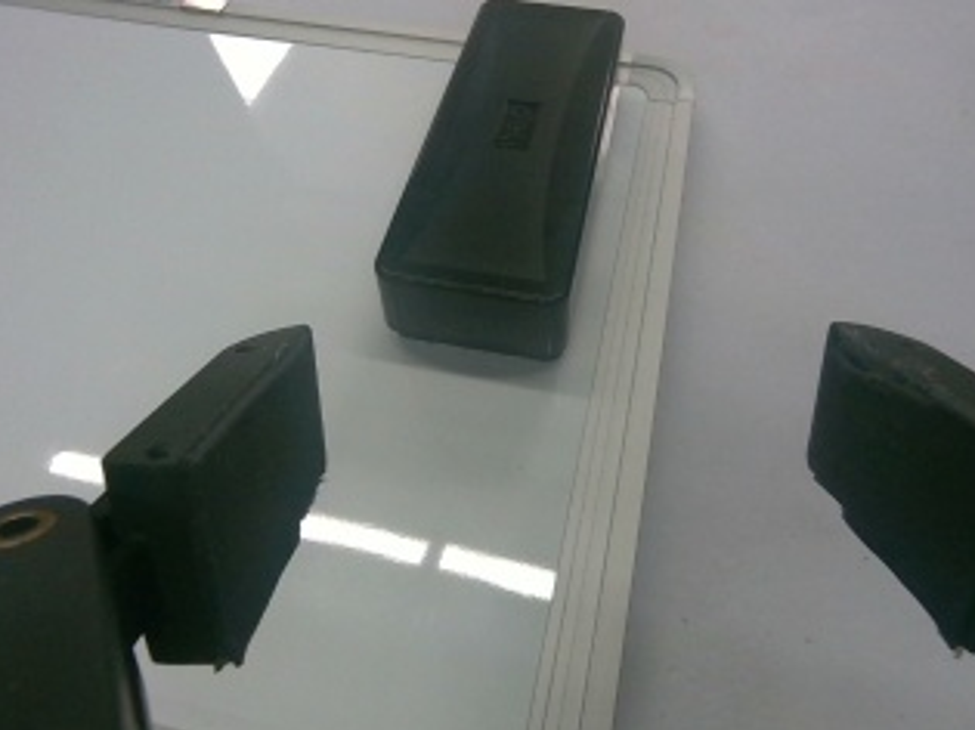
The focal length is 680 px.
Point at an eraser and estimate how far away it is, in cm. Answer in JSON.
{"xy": [506, 174], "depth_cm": 18.7}
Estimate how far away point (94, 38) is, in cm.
27.4
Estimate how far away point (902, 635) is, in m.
0.16
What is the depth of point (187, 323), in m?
0.20
